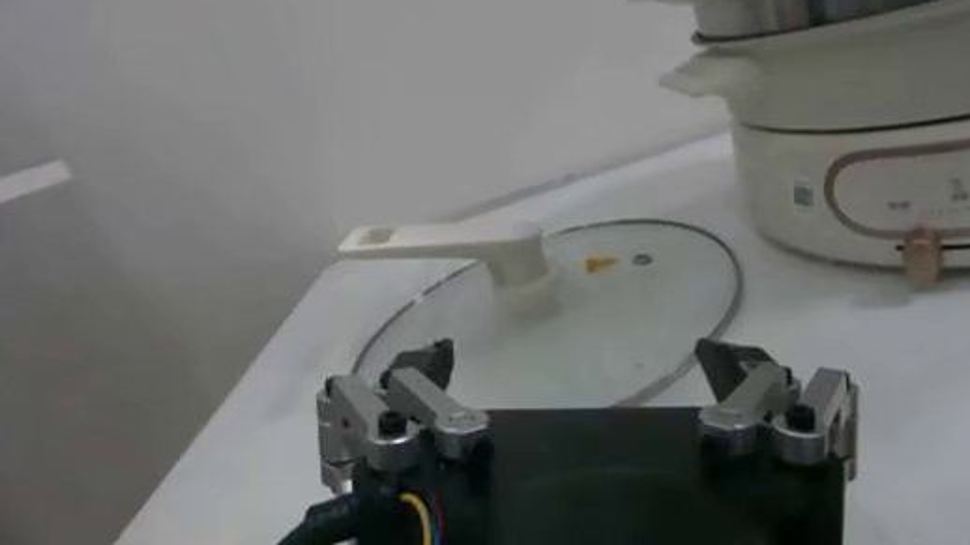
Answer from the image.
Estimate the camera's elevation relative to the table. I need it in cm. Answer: 20.2 cm
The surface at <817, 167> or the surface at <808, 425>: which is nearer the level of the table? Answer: the surface at <817, 167>
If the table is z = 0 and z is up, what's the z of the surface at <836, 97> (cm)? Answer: 10.9 cm
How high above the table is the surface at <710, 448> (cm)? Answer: 10.8 cm
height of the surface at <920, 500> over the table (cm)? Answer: 0.0 cm
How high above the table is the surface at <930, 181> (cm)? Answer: 6.1 cm
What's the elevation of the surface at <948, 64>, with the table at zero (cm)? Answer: 11.6 cm
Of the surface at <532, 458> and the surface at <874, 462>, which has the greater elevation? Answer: the surface at <532, 458>
